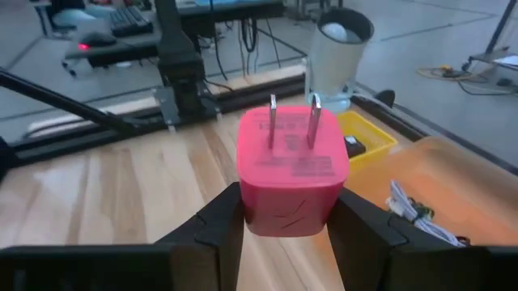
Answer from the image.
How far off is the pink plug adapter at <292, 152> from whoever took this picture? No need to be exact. Roughly 8 cm from the viewpoint.
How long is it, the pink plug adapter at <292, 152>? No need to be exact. Estimated 5 cm.
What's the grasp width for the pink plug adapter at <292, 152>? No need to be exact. Around 3 cm, I'd say.
